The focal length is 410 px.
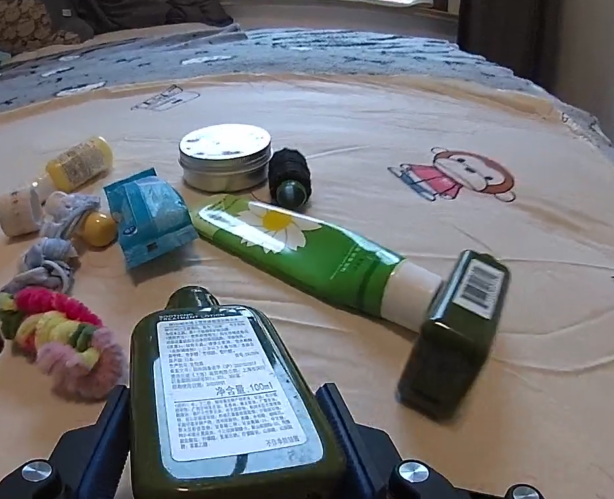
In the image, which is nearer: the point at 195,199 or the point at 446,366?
the point at 446,366

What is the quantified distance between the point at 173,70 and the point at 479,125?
0.47 metres

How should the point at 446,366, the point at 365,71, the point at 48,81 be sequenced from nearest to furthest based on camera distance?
the point at 446,366, the point at 365,71, the point at 48,81

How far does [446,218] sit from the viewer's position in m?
0.27

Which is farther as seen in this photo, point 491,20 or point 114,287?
point 491,20

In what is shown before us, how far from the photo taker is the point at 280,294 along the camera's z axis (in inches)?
7.77

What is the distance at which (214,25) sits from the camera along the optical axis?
138.1 centimetres

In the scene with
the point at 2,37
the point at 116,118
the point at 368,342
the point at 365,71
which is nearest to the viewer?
the point at 368,342

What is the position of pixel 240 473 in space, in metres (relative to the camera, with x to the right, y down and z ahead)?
(-0.012, 0.045, 0.071)

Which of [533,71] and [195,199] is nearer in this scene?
[195,199]

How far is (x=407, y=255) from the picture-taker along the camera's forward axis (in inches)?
8.97

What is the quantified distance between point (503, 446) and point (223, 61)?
26.78 inches

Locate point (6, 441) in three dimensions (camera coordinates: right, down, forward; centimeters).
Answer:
(-11.7, 7.6, 11.5)

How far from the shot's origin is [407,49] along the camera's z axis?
0.91 metres

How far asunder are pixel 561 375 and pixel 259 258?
0.17 m

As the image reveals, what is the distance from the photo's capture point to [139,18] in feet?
4.32

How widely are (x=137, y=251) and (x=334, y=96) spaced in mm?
362

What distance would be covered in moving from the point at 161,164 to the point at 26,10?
1.56 metres

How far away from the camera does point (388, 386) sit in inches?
6.13

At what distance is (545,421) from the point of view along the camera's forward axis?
141mm

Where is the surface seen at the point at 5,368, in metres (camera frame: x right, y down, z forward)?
(-0.139, 0.054, 0.145)

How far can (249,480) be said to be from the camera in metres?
0.07

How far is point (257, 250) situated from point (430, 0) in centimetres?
167.4
